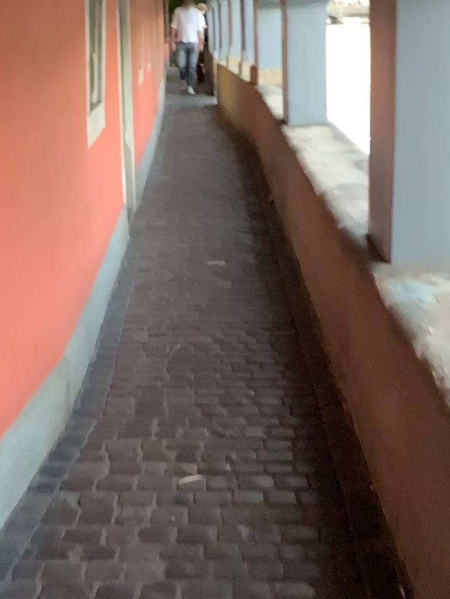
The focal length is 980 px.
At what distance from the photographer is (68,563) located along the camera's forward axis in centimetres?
255

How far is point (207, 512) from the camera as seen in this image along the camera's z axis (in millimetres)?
2797

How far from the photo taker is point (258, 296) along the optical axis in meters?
4.72

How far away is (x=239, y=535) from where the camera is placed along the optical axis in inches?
105

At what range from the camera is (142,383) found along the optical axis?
146 inches

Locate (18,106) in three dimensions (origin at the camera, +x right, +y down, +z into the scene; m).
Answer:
(-0.58, -0.54, 2.73)

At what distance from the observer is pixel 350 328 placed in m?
2.96

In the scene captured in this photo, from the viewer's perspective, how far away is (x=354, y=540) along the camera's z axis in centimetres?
266

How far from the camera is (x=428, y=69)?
9.91 ft

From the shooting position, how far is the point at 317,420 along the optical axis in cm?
340
